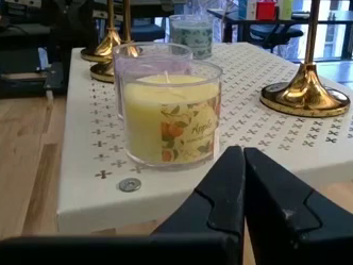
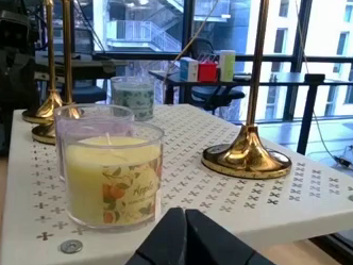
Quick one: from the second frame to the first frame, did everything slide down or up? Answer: up
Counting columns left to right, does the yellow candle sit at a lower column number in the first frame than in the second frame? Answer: no
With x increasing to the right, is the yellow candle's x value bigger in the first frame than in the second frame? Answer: yes
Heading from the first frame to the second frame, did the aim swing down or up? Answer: up
